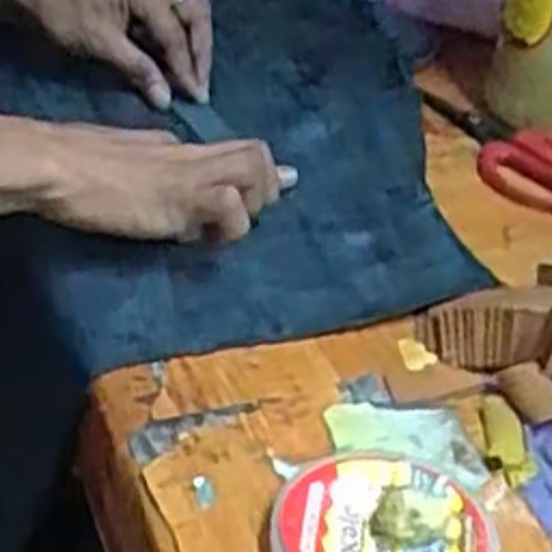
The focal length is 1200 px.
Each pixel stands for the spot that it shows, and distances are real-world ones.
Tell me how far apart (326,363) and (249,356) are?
0.041m

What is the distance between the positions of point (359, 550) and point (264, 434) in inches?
3.57

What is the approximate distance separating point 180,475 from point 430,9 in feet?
1.741

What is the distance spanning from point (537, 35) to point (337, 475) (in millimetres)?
417

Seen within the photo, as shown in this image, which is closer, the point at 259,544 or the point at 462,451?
the point at 259,544

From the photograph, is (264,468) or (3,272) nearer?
(264,468)

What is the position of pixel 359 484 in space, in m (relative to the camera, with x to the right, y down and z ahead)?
(0.037, 0.094, 0.541)

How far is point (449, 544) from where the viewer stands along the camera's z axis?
0.517 metres

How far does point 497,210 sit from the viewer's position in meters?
0.787

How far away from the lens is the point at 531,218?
77.5cm

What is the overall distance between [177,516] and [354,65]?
1.609ft

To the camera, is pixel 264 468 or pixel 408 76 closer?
pixel 264 468

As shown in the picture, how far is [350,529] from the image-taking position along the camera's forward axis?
521 millimetres

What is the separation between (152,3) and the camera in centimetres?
84.2

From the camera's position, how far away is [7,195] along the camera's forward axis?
636 millimetres

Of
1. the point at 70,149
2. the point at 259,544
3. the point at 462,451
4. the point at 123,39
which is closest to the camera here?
the point at 259,544

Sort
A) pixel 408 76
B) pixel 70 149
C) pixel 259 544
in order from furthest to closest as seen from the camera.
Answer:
pixel 408 76 → pixel 70 149 → pixel 259 544

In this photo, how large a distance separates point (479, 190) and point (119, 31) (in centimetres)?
27.3

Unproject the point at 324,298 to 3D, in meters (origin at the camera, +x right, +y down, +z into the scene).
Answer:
(0.027, 0.013, 0.673)

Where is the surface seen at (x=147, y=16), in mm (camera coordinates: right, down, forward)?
(-90, -181, 851)

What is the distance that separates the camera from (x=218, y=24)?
3.014ft

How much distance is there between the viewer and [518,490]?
55.4cm

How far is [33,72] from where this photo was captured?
90.6cm
